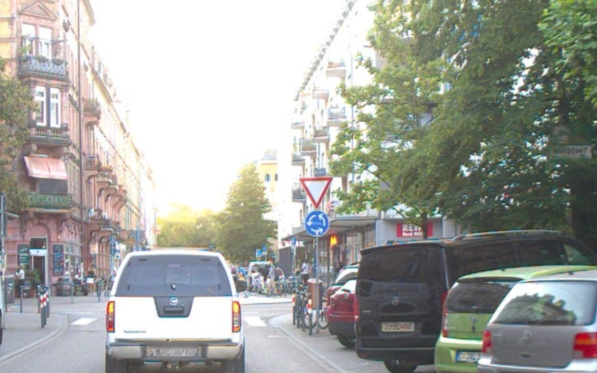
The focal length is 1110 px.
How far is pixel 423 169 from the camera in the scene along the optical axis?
26506 mm

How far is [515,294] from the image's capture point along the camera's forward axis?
1071 centimetres

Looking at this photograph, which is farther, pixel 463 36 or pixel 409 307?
pixel 463 36

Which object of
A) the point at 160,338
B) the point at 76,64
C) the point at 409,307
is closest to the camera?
the point at 160,338

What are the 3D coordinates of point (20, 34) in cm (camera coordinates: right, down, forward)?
(-1494, -773, 5972)

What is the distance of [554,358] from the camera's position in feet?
32.5

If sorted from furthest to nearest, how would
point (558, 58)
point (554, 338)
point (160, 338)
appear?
1. point (558, 58)
2. point (160, 338)
3. point (554, 338)

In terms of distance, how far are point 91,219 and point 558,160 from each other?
52.4 m

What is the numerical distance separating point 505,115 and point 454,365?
42.5 feet

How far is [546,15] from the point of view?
855 inches

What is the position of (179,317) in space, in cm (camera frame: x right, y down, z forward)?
(-149, 155, 1376)

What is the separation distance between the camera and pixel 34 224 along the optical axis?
5966 centimetres

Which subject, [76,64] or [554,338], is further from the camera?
[76,64]

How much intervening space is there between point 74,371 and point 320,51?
186 feet

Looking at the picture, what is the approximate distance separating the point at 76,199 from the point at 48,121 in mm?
9937

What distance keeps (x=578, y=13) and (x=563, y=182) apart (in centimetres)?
453

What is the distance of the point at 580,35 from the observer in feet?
67.9

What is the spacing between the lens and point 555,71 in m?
25.0

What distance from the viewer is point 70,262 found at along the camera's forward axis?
209 ft

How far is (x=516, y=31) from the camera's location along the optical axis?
2574cm

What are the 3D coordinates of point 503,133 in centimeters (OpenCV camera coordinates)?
(445, -108, 2449)

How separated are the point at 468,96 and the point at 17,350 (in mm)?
11117

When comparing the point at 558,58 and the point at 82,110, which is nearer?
the point at 558,58
